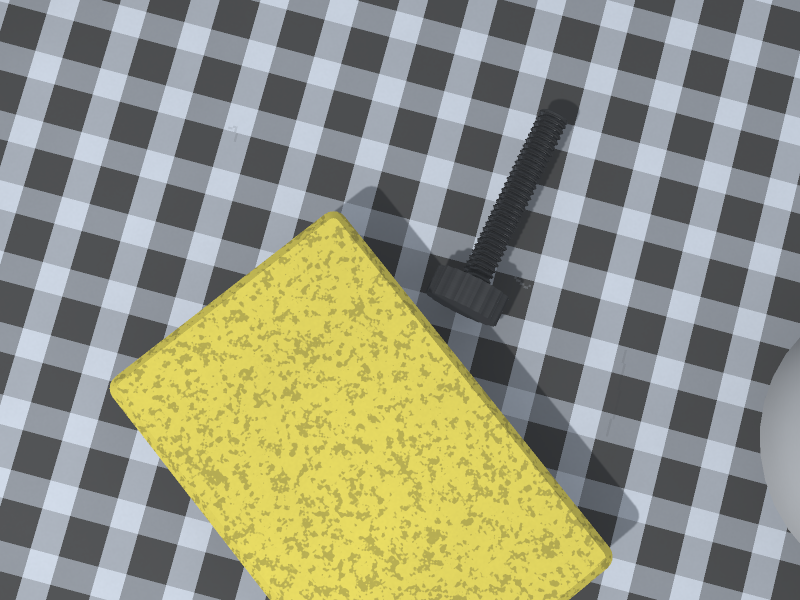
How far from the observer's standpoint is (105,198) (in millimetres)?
386

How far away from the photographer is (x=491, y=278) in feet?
1.235

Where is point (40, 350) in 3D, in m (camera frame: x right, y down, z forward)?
(-0.090, 0.013, 0.381)

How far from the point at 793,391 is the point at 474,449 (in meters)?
0.077

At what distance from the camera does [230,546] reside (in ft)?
1.154

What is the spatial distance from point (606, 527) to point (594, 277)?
0.205ft

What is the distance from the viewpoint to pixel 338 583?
35.0 cm

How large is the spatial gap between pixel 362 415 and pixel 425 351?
2.1cm

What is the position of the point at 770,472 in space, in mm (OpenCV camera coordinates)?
(91, 42, 375)

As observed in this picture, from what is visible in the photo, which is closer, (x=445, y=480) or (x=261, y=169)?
(x=445, y=480)

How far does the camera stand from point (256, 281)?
0.358m

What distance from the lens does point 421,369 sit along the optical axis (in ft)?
1.168

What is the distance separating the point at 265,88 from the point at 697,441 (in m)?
0.141

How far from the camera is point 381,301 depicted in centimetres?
35.8

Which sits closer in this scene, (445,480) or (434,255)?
(445,480)

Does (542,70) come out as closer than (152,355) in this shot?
No

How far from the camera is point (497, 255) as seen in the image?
1.229 feet
